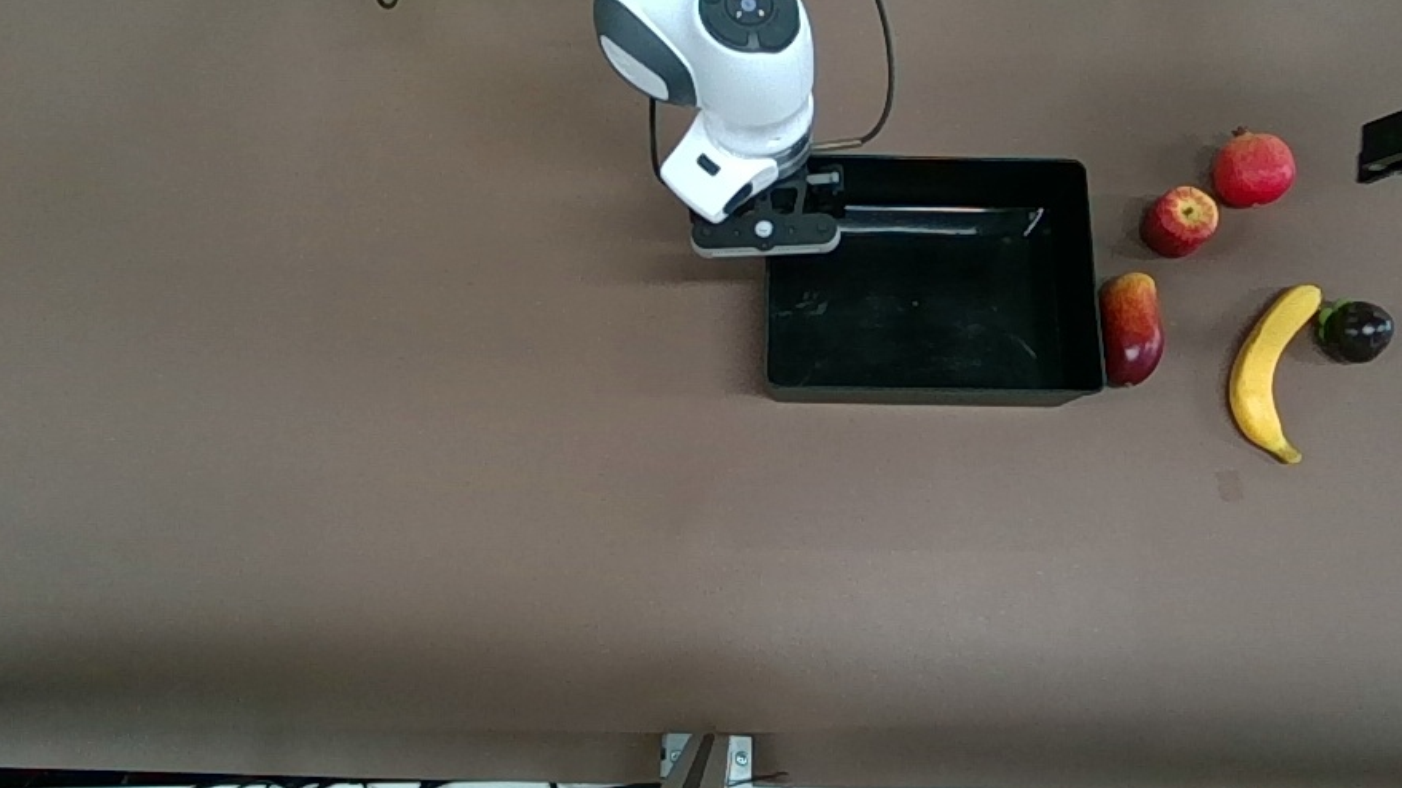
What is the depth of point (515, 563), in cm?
102.1
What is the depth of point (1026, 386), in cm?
107.7
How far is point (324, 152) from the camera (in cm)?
116.3
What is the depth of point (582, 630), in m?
1.00
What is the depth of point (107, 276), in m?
1.12
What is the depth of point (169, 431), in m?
1.06
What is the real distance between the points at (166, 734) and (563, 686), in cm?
37.0
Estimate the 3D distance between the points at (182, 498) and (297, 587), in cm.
15.2
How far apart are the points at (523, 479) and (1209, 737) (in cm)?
69.8
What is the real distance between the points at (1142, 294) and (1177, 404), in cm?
12.3
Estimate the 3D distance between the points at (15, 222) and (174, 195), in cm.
17.2
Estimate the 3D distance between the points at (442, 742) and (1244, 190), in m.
0.98
